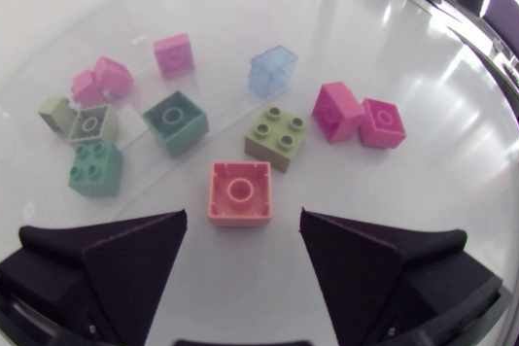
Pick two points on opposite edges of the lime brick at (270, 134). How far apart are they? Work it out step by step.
Real size: about 3.0 cm
Edges: (253, 125), (298, 148)
Size in pixels = sqrt((298 - 253)^2 + (148 - 125)^2) = 51 px
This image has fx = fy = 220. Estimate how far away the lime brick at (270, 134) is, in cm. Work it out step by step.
Depth = focal length * real size / size in pixels = 220 * 3.0 / 51 = 12.9 cm
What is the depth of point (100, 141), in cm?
12.9
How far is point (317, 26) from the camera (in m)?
0.240
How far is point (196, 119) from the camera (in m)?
0.131
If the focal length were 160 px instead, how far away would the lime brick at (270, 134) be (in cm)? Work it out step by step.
Depth = focal length * real size / size in pixels = 160 * 3.0 / 51 = 9.4 cm
